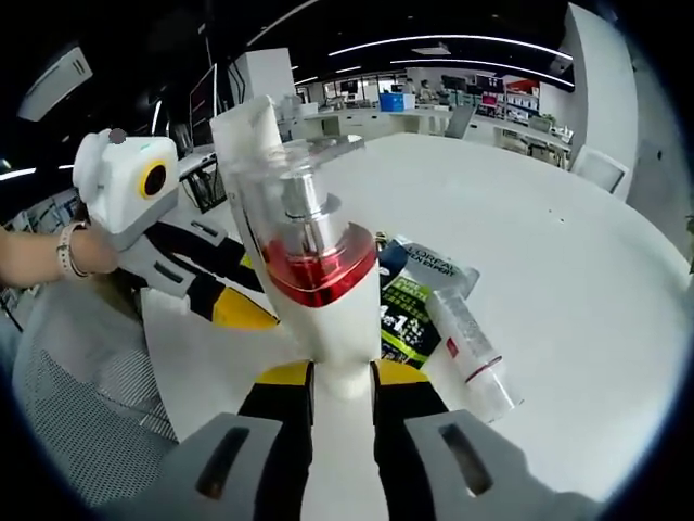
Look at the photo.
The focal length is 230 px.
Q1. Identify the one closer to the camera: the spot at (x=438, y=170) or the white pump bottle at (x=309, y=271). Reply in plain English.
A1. The nearer one is the white pump bottle at (x=309, y=271).

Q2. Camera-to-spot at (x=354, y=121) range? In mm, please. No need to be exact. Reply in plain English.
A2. The depth is 2536 millimetres.

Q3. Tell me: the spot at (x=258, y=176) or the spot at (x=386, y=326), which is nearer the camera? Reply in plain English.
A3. The spot at (x=258, y=176) is nearer.

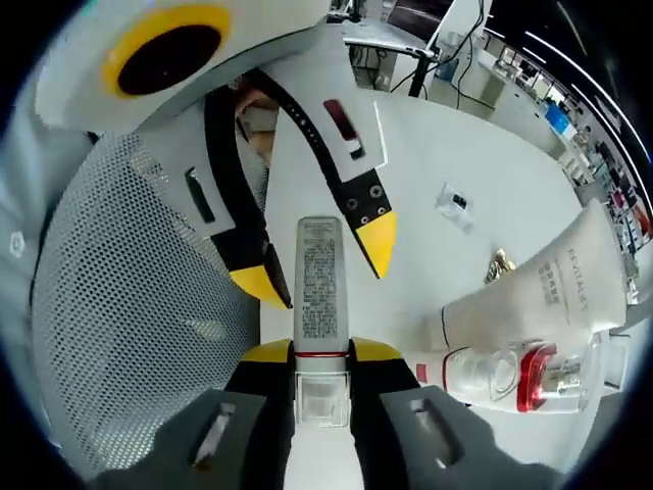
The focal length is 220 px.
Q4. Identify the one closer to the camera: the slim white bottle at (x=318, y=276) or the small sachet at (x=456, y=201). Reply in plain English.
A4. The nearer one is the slim white bottle.

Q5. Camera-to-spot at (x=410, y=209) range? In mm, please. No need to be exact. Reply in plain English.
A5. The depth is 247 millimetres.

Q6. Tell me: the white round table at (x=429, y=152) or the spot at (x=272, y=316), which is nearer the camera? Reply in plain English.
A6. The spot at (x=272, y=316) is nearer.

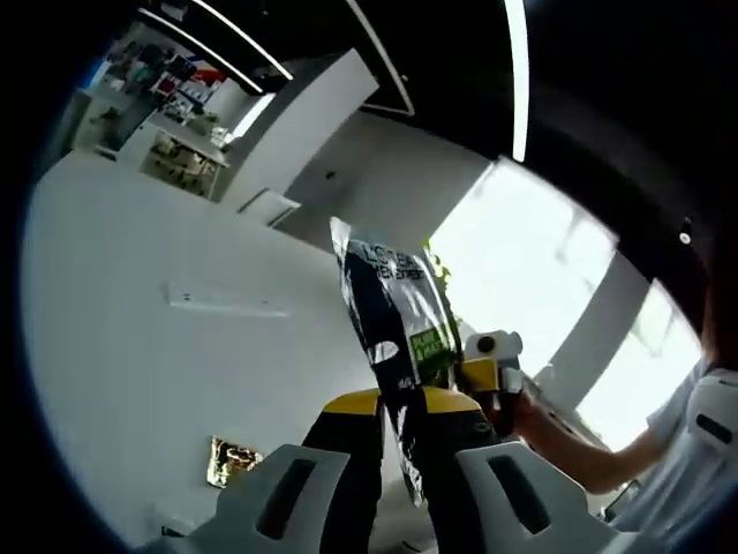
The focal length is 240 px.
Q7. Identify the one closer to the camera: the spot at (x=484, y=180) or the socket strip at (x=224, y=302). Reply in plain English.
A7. The nearer one is the socket strip at (x=224, y=302).

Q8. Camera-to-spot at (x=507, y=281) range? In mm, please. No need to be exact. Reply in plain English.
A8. The depth is 2205 millimetres.

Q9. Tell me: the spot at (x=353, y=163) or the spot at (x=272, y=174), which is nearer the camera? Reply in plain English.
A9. The spot at (x=272, y=174) is nearer.

